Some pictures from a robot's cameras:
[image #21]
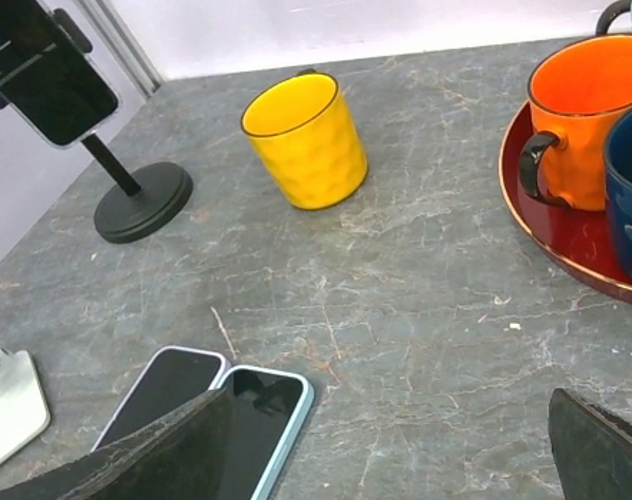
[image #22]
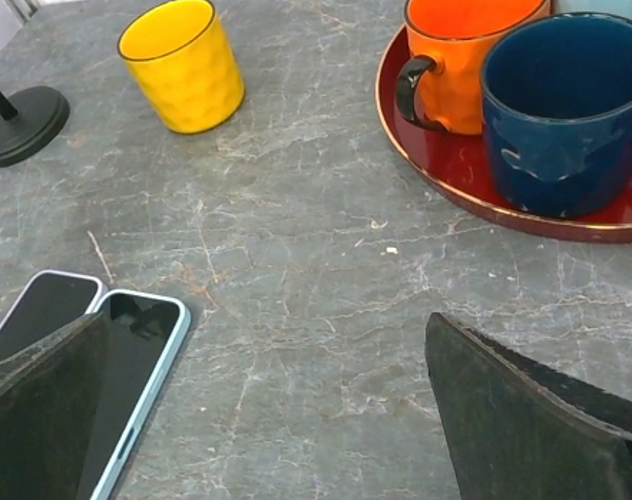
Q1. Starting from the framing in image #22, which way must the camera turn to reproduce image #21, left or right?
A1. left

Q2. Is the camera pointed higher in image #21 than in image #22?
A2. yes

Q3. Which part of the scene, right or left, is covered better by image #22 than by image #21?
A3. right

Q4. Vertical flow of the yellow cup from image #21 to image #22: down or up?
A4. up

